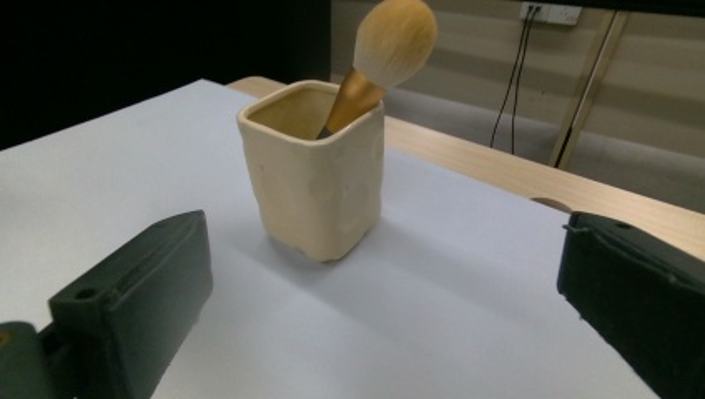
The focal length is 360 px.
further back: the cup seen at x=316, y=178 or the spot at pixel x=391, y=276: the spot at pixel x=391, y=276
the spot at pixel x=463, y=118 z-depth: 1.484 m
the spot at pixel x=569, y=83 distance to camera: 1.203 m
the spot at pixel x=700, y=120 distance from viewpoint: 1.064 m
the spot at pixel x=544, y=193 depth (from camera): 0.370 m
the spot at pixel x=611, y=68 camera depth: 1.128 m
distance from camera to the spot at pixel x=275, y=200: 0.256 m
